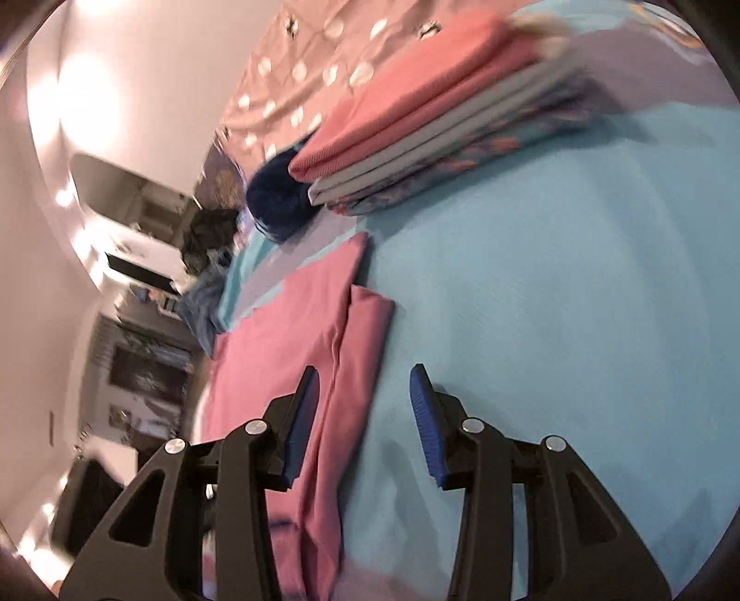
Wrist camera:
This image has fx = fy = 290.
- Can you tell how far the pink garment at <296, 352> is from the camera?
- Roughly 0.252 m
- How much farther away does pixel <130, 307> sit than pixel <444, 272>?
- Roughly 3.279 m
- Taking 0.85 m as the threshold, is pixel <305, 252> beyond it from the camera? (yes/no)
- No
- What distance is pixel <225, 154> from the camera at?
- Roughly 1.122 m
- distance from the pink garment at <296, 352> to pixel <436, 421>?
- Roughly 0.188 m
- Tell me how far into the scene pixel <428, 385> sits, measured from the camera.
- Roughly 0.106 m
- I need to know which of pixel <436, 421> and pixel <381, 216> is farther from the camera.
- Pixel <381, 216>
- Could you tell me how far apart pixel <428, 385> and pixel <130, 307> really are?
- Roughly 5.105 m
